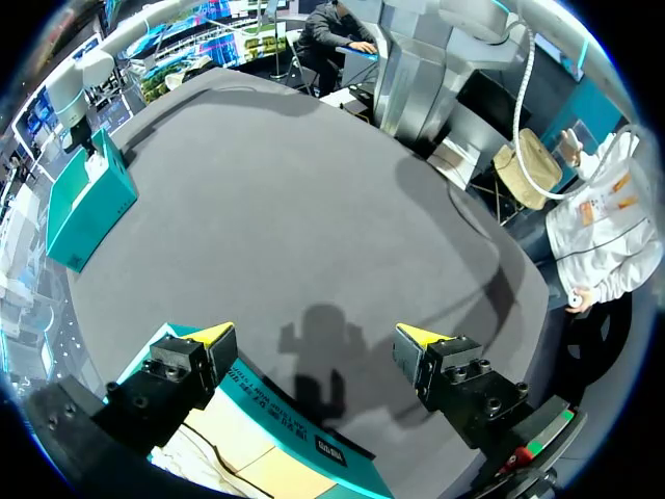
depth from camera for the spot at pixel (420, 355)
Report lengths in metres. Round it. Approximately 0.08 m.
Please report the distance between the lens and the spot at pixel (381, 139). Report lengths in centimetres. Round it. Approximately 52 cm.
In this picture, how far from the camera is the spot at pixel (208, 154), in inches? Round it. Approximately 18 in.
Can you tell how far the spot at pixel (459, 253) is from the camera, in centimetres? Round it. Approximately 41 cm.
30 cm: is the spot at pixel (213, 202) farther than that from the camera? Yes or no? Yes.
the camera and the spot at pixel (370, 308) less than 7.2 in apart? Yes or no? No.
